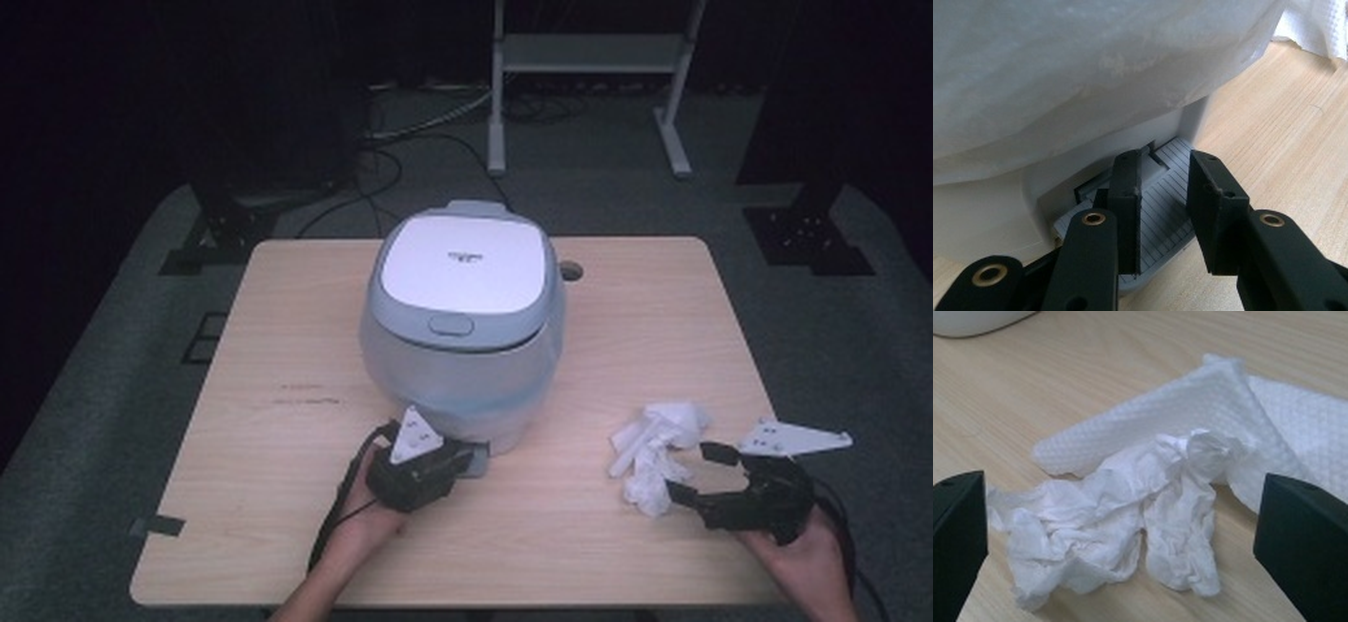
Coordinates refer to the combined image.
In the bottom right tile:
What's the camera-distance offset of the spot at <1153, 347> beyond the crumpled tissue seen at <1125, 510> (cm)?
8
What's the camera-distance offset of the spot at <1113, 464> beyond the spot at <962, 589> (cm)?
9
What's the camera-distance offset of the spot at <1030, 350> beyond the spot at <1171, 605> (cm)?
9
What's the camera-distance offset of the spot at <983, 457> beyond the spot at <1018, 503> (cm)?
3
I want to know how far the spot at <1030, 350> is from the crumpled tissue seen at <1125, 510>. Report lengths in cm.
14
